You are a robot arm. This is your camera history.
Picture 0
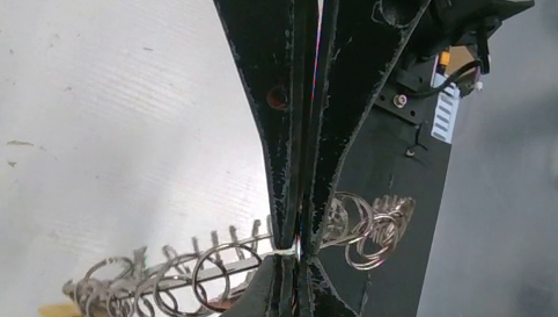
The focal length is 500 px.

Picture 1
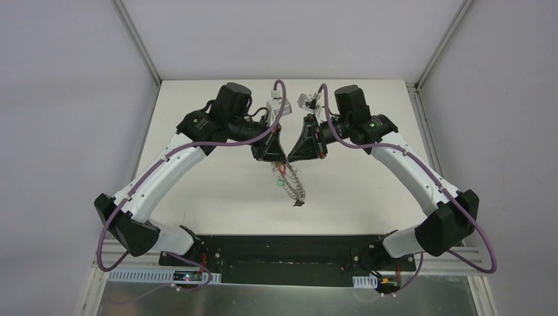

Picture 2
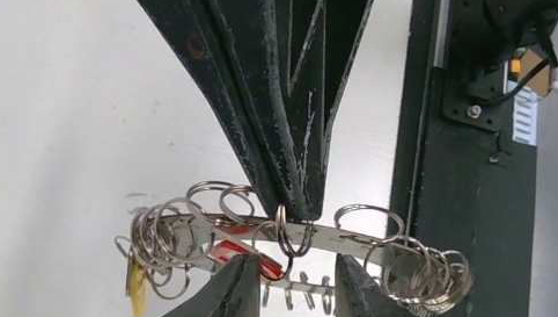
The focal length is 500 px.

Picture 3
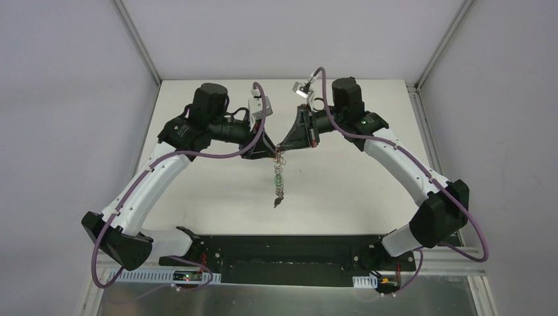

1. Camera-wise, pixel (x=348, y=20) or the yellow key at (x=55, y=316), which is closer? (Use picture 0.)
pixel (x=348, y=20)
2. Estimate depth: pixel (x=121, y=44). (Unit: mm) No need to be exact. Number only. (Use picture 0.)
432
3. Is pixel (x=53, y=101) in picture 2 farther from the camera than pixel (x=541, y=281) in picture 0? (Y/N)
N
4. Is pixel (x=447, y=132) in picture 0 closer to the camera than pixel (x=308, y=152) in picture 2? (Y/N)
N
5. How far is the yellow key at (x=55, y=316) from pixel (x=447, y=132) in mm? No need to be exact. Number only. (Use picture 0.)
422
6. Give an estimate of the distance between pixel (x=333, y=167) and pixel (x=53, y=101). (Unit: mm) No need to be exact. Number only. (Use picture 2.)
264
